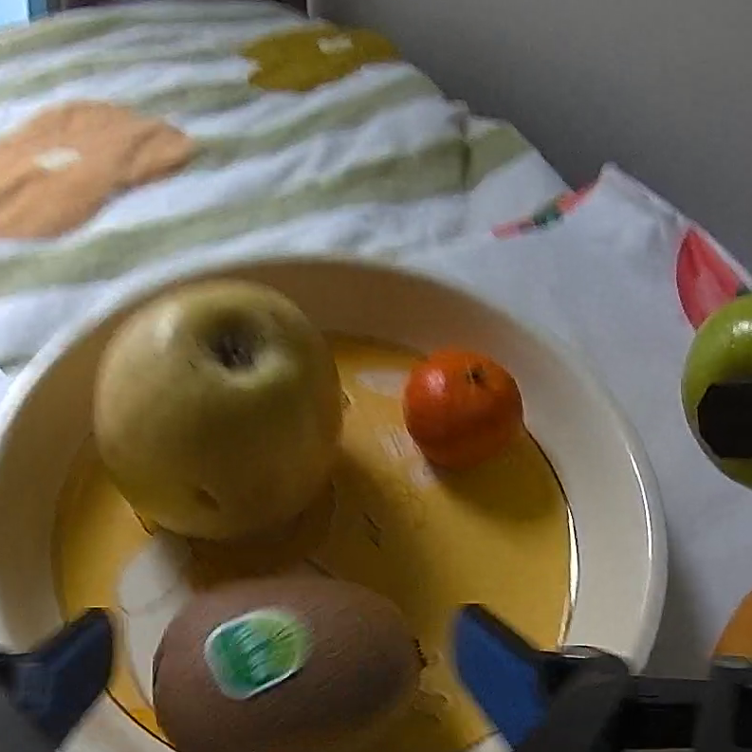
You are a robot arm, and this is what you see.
The small mandarin doesn't move. Which way, right or left, does the fruit-printed cloth at <658, 247> need to travel in the image to reach it?
Left.

Versus the bowl at <628, 486>, is the fruit-printed cloth at <658, 247> closer or farther in camera depth?
Farther.

is the small mandarin too wide for a gripper opening of 4 inches?
No.

From the viewpoint of the camera, is the kiwi to the right or left of the small mandarin?
Left.

